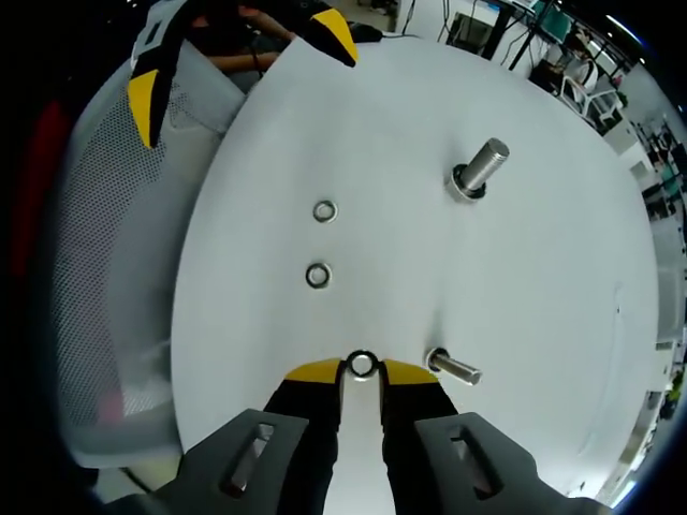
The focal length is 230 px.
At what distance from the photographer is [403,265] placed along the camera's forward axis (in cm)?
16.5

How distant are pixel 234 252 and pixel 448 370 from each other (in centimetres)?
17.5

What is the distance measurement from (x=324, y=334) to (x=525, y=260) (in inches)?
7.46

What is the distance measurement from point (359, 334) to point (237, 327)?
0.301 ft

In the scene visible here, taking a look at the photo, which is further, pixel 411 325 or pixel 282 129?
pixel 282 129

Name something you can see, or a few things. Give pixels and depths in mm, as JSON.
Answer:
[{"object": "large bolt", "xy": [480, 168], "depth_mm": 139}, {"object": "small bolt", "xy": [456, 370], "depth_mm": 106}, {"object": "counter", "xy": [483, 279], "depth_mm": 164}, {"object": "washer", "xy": [362, 365], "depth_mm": 115}]

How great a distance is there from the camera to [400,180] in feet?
0.591

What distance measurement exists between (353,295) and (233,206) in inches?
4.99

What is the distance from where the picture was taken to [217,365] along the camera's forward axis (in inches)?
5.73

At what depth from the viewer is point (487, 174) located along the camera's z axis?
140 mm

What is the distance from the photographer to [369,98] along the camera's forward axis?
204 millimetres

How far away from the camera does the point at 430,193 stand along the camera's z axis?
17.8cm

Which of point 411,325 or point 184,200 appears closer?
point 411,325

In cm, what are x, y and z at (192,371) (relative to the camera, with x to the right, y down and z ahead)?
(-13.7, 9.4, 14.3)

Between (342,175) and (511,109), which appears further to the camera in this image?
(511,109)

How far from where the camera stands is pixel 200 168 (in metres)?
0.186

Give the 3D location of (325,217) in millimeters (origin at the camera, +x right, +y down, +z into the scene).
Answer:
(-20, -34, 172)

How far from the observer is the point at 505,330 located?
0.155 metres
